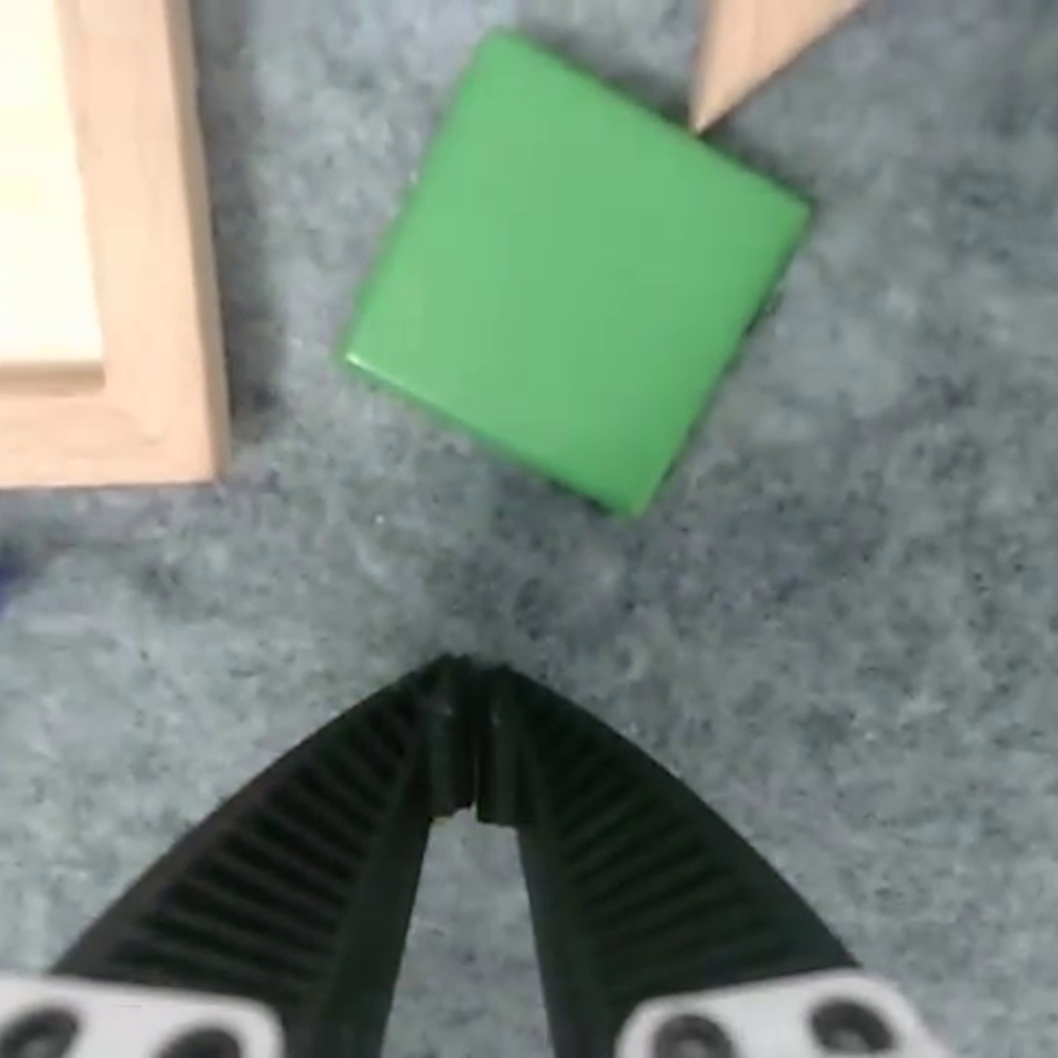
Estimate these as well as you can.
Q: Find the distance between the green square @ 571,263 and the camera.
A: Maybe 3.8 in.
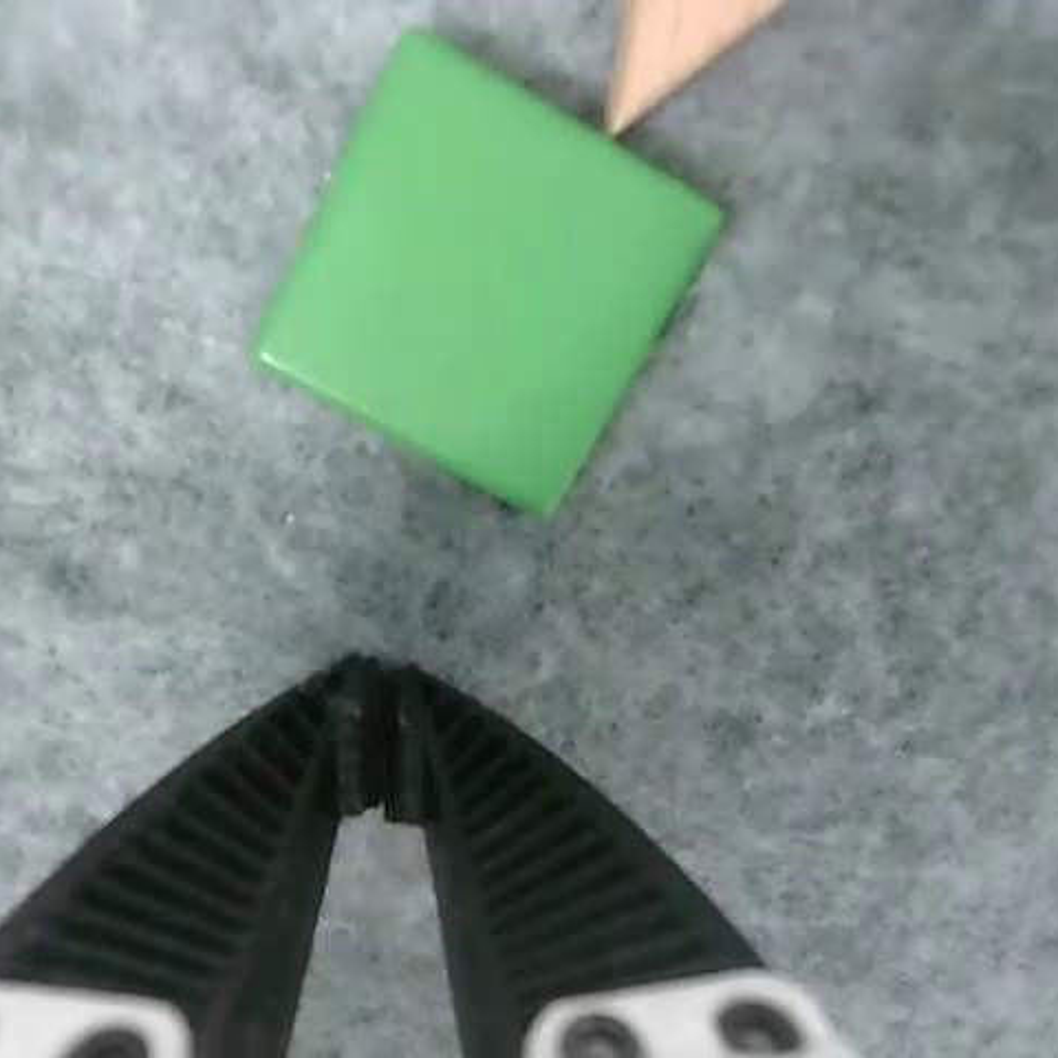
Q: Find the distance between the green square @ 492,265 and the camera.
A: Maybe 3.8 in.
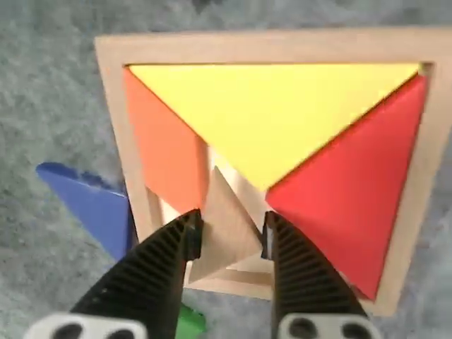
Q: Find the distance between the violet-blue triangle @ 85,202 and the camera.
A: Maybe 6.4 in.
